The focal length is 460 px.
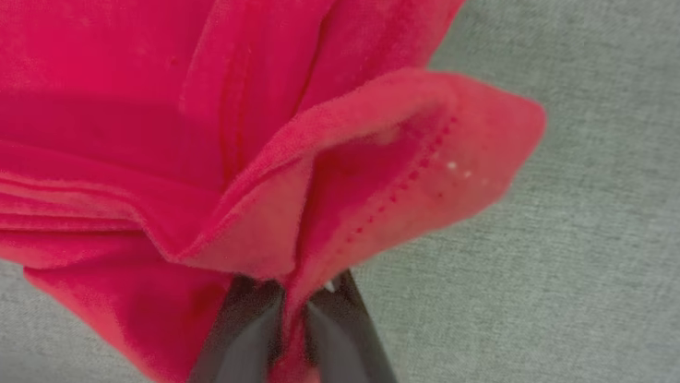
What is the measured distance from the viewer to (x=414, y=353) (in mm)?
167

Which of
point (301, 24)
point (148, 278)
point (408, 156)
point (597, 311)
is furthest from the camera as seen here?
point (597, 311)

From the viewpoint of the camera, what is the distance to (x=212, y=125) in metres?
0.119

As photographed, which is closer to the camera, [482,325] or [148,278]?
[148,278]

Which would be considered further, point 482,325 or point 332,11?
point 482,325

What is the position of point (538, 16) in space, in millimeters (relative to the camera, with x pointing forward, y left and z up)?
(121, -51, 46)

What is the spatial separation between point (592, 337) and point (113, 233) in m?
0.160

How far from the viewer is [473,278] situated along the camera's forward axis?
0.154 meters

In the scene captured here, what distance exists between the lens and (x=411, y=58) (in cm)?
11.5

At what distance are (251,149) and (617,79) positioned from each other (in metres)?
0.101

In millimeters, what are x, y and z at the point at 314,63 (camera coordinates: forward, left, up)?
(115, 7, 33)

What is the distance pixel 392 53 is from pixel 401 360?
10.7 centimetres

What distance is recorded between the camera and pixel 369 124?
0.273 feet

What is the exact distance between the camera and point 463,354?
0.550 feet

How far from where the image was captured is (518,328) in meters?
0.163

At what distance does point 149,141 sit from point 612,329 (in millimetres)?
161

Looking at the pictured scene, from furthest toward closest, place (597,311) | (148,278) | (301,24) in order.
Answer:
(597,311) → (148,278) → (301,24)

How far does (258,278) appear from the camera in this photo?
8.8 centimetres

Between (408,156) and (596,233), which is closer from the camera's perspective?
(408,156)

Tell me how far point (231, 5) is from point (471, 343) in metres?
0.134

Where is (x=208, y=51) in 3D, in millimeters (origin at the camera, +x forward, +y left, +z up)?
(111, 34, 36)

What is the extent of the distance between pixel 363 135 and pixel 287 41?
4.2 centimetres

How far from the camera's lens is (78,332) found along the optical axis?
164mm
